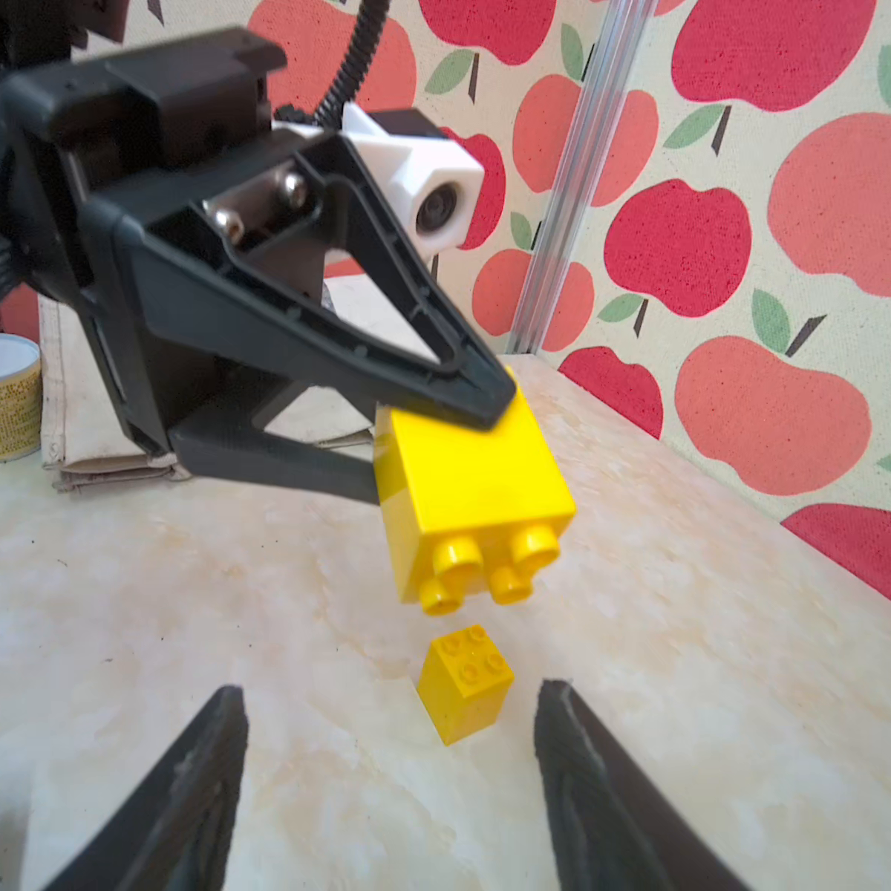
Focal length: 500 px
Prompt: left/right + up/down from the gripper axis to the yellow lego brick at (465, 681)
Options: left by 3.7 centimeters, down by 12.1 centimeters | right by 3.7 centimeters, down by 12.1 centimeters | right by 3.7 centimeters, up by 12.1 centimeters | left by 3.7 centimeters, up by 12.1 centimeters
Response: right by 3.7 centimeters, down by 12.1 centimeters

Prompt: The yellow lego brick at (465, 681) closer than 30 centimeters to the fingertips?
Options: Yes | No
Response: Yes

